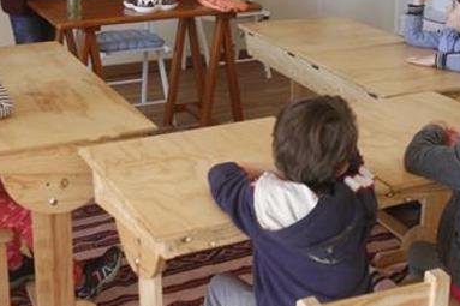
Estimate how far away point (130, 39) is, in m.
4.668
